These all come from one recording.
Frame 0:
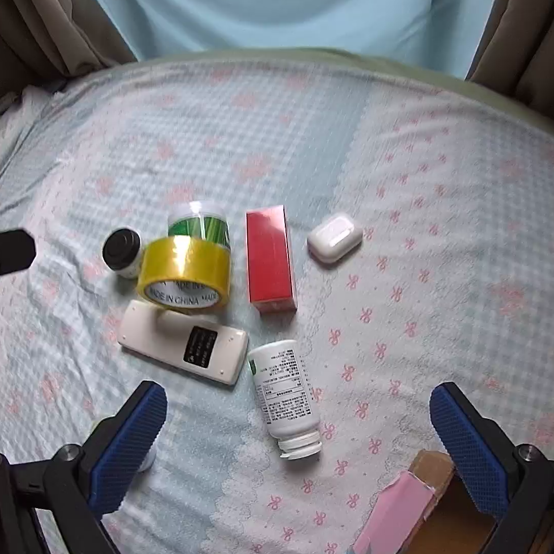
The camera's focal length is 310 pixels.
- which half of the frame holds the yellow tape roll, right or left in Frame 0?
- left
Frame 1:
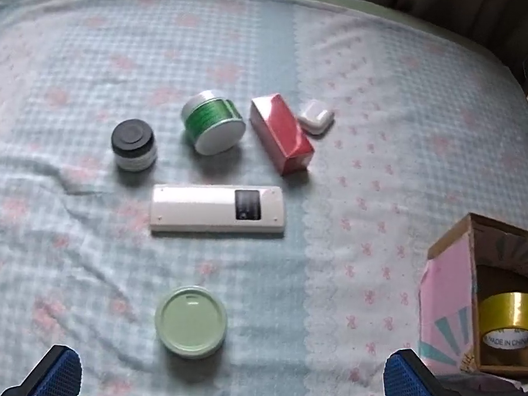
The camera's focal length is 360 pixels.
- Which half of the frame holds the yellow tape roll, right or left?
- right
